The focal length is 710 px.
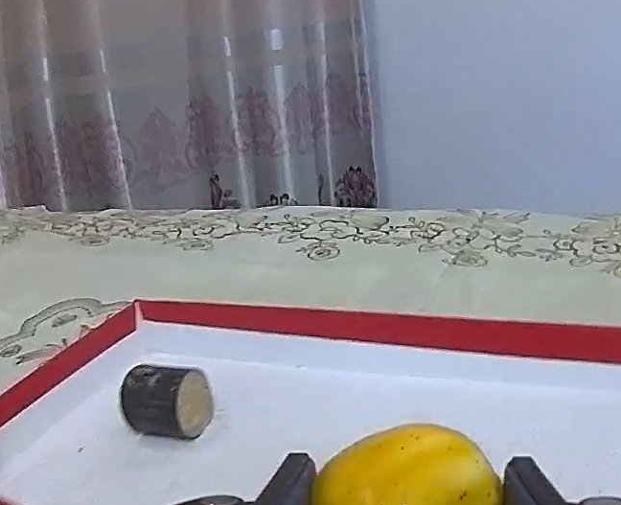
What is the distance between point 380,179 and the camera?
1.495m

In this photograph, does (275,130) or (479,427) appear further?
(275,130)

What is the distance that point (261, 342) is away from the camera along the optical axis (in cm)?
41.2

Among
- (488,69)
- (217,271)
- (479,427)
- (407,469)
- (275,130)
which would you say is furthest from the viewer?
(275,130)

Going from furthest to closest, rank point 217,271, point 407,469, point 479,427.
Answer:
point 217,271
point 479,427
point 407,469

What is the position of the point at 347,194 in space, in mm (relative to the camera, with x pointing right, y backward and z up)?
(77, -1513, 124)

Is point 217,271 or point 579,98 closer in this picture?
point 217,271

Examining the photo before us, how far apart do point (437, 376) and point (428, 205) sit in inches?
42.77

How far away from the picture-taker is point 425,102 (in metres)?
1.363

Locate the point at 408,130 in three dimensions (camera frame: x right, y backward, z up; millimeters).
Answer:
(193, -1412, 245)

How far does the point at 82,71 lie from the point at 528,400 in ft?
3.161

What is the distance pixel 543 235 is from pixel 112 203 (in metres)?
0.780

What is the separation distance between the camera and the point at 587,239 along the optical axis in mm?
567

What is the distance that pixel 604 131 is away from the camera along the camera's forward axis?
44.78 inches

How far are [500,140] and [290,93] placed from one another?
41.6 cm

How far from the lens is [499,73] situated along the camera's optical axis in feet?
4.061

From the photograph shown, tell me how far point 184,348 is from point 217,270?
148mm

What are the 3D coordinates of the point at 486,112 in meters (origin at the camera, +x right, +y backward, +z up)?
(0.321, -1.282, 0.263)

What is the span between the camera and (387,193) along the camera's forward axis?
4.912 ft

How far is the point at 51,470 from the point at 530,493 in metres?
0.291

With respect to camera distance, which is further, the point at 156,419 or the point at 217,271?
the point at 217,271

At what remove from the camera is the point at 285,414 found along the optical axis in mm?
360

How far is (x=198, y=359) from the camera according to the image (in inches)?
16.86
